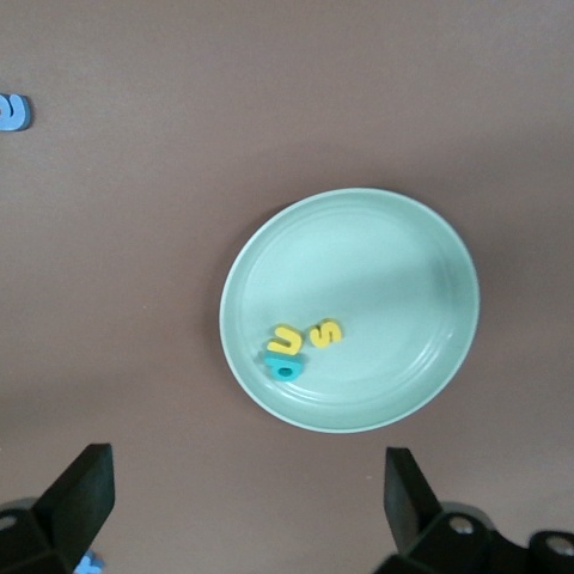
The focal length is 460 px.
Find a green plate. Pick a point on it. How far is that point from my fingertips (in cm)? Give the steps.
Where the fingertips would meet: at (253, 457), depth ≈ 16.4 cm
Green plate: at (350, 309), depth ≈ 37.3 cm
Ahead = object depth - fingertip depth = 37.3 - 16.4 = 20.9 cm
Right of the fingertips ≈ 6.5 cm
Down from the fingertips ≈ -4.3 cm
Total distance = √(ahead² + right² + down²) = √(20.9² + 6.5² + (-4.3)²) = 22.3 cm
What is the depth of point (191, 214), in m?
0.346
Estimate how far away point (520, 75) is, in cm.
33.3
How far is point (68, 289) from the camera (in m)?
0.356
